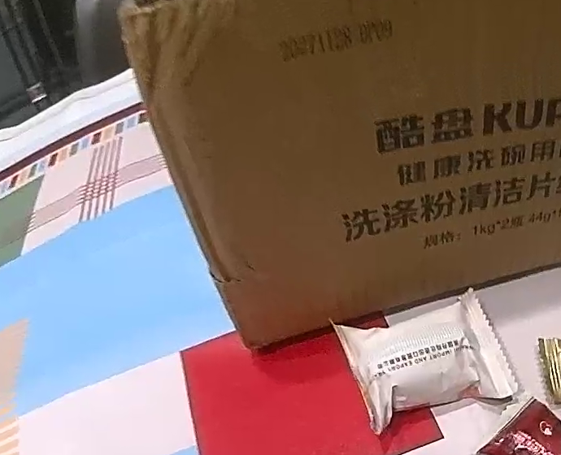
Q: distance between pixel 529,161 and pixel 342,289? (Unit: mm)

The distance is about 91 mm.

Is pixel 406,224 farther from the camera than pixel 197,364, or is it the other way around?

My answer is pixel 197,364.

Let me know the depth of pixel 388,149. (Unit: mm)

The depth is 165 mm.

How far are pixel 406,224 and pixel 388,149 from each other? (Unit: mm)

36 mm

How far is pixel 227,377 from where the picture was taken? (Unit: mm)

216 mm or so.

